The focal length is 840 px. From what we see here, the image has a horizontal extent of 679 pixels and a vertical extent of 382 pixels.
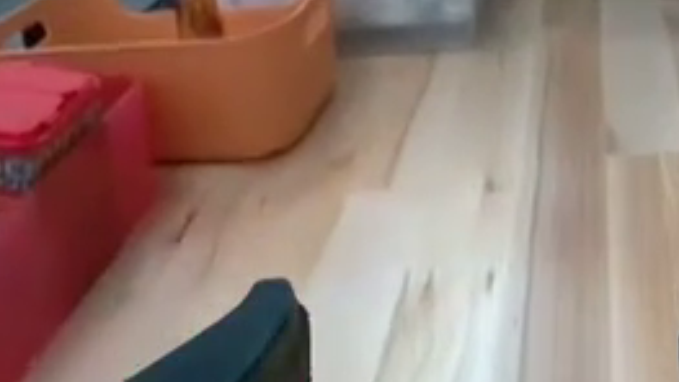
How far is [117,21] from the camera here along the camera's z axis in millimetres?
603

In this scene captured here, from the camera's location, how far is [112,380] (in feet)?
1.151

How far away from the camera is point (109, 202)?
42.0cm

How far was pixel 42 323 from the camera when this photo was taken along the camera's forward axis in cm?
37.2

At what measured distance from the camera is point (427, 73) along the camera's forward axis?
0.559 m

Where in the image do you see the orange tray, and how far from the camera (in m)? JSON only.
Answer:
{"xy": [241, 81], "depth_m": 0.456}

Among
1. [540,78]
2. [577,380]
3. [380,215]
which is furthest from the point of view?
[540,78]

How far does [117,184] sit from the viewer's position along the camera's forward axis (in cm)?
42.8

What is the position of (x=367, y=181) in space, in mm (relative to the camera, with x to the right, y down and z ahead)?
(16, -5, 449)

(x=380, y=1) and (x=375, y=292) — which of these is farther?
(x=380, y=1)

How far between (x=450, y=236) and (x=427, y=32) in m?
0.230

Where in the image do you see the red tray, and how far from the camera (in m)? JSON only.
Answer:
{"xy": [34, 259], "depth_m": 0.362}

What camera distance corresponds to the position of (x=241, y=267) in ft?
1.323

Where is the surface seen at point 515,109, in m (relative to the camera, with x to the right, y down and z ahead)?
(0.105, -0.049, 0.490)

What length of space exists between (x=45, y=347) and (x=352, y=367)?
5.49 inches

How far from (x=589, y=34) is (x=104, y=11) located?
0.341 m

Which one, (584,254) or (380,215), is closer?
(584,254)

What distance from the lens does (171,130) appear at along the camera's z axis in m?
0.485

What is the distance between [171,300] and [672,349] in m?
0.219
